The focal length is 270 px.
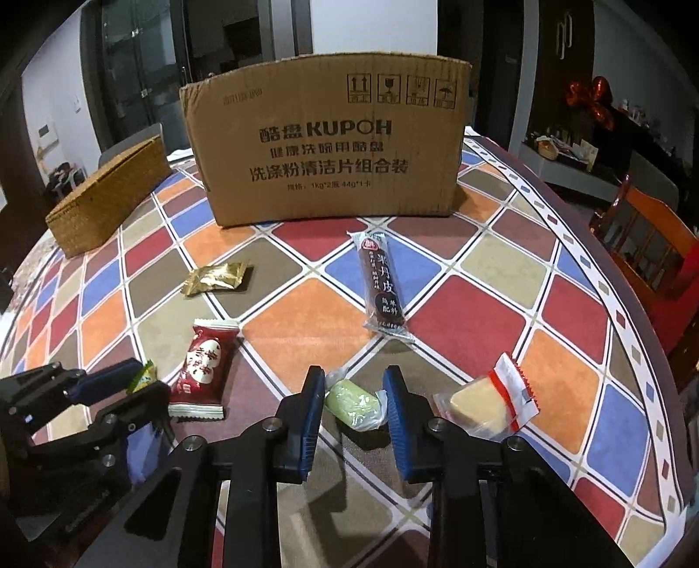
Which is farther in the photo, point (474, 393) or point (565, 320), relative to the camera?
point (565, 320)

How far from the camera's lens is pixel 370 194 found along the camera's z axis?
0.223 m

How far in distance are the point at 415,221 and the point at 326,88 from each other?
142 mm

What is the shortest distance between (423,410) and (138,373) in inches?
6.82

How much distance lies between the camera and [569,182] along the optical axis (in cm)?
156.3

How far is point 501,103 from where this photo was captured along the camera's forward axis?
6.380 ft

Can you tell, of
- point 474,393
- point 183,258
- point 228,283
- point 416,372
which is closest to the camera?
point 474,393

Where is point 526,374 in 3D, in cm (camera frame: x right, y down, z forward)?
(10.7, 4.5, 13.7)

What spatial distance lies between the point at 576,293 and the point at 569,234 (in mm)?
108

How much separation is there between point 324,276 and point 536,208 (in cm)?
27.5

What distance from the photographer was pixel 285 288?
19.0 cm

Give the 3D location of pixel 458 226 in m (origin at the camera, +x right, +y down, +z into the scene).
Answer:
(0.099, -0.070, 0.234)

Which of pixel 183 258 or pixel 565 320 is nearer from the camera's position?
pixel 565 320

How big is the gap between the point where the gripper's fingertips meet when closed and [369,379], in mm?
18

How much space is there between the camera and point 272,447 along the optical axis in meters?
0.069

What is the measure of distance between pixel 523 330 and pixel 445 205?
134mm

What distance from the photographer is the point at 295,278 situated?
19.6 centimetres

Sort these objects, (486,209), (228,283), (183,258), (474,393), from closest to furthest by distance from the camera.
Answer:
1. (474,393)
2. (228,283)
3. (183,258)
4. (486,209)

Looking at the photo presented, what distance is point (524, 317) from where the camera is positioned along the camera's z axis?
165mm

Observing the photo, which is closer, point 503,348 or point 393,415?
point 393,415

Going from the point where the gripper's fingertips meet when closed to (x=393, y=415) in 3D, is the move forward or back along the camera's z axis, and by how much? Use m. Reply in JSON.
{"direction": "back", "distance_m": 0.038}

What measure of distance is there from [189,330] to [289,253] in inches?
3.96

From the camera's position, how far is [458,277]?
7.52 inches

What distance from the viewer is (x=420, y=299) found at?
179mm

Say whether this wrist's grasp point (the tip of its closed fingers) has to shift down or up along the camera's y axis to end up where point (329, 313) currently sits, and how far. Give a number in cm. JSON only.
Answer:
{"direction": "up", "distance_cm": 2.8}

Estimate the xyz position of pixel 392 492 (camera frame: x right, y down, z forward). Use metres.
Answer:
(0.018, 0.091, 0.104)

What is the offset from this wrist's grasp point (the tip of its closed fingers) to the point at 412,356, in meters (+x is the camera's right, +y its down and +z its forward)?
(0.033, -0.004, 0.022)
